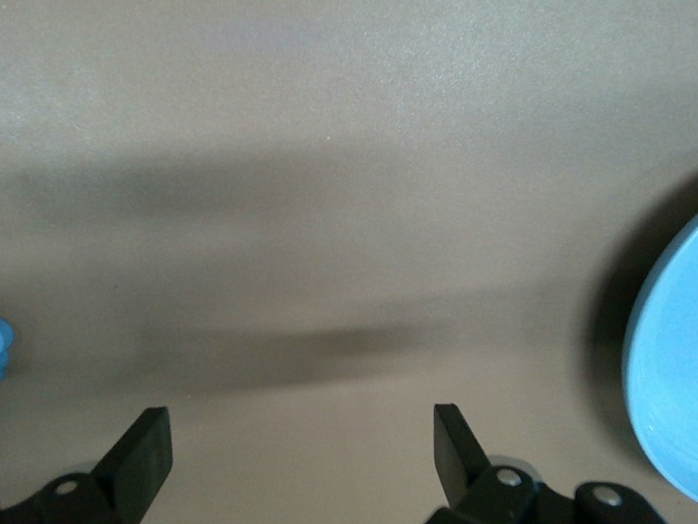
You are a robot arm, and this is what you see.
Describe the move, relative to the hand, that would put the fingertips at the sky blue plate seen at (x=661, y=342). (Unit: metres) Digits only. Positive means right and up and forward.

0.171, 0.008, 0.051

